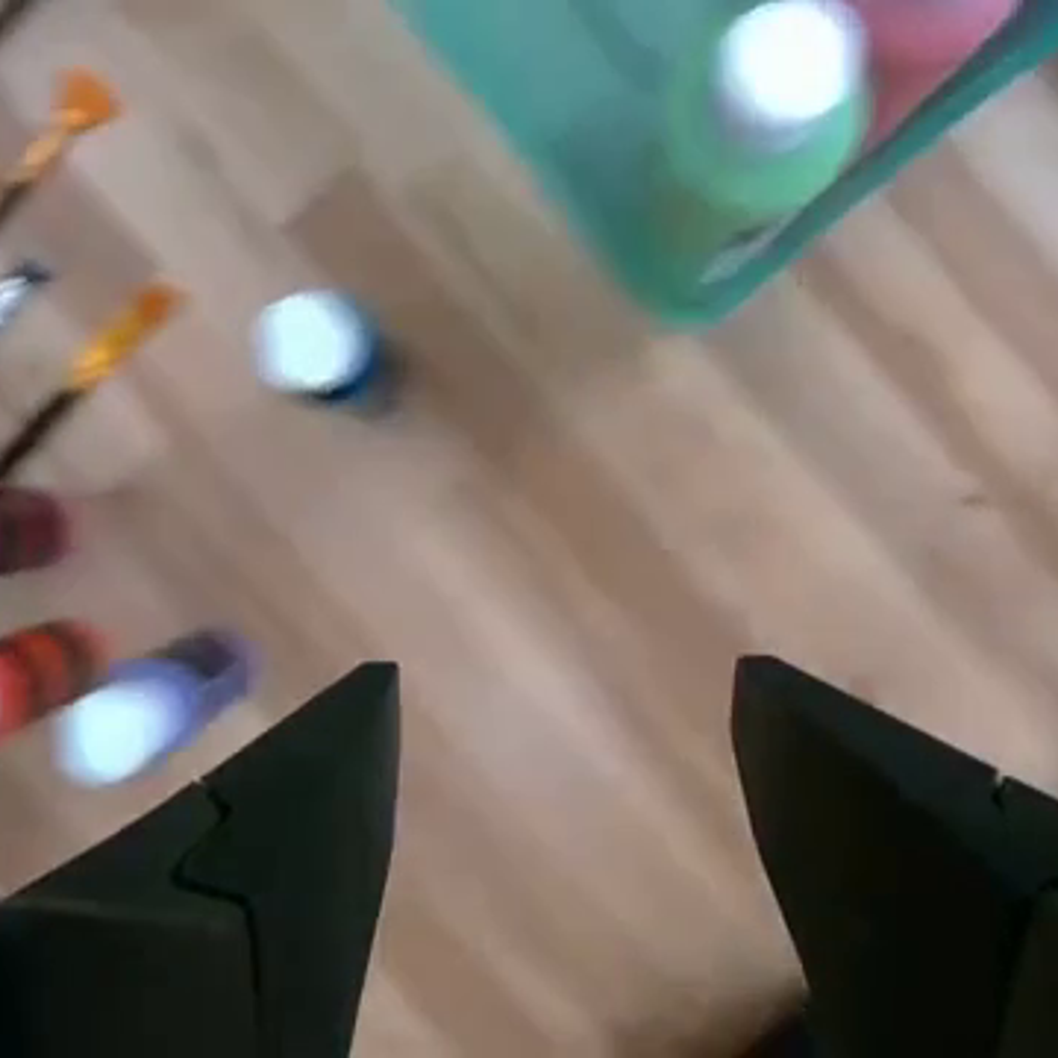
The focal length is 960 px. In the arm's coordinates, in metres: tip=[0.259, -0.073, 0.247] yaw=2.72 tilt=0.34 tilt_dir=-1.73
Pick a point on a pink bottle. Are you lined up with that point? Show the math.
Pink bottle: at (906, 63)
Going straight down, the gripper lands at: (583, 556)
Error right in the image: about 0.077 m
Error up in the image: about 0.127 m
Image right, in the arm's axes = (cos(yaw), sin(yaw)) = (cos(2.72), sin(2.72)) = (-0.912, 0.409)
Image up, in the arm's axes = (-sin(yaw), cos(yaw)) = (-0.409, -0.912)
Move = error right * image right + error up * image up = 0.077 * (-0.912, 0.409) + 0.127 * (-0.409, -0.912) = (-0.122, -0.084) m
Goal = tip + move = (0.259, -0.073) + (-0.122, -0.084) = (0.137, -0.157) m
Length of the move = sqrt((-0.122)^2 + (-0.084)^2) = 0.148 m
Lined up (within 0.02 m)? 0.148 >= 0.02, so no
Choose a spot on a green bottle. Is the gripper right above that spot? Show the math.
Green bottle: at (771, 98)
Going straight down, the gripper lands at: (583, 556)
Error right in the image: about 0.039 m
Error up in the image: about 0.105 m
Image right, in the arm's axes = (cos(yaw), sin(yaw)) = (cos(2.72), sin(2.72)) = (-0.912, 0.409)
Image up, in the arm's axes = (-sin(yaw), cos(yaw)) = (-0.409, -0.912)
Move = error right * image right + error up * image up = 0.039 * (-0.912, 0.409) + 0.105 * (-0.409, -0.912) = (-0.079, -0.080) m
Goal = tip + move = (0.259, -0.073) + (-0.079, -0.080) = (0.180, -0.153) m
Length of the move = sqrt((-0.079)^2 + (-0.080)^2) = 0.112 m
Lined up (within 0.02 m)? 0.112 >= 0.02, so no
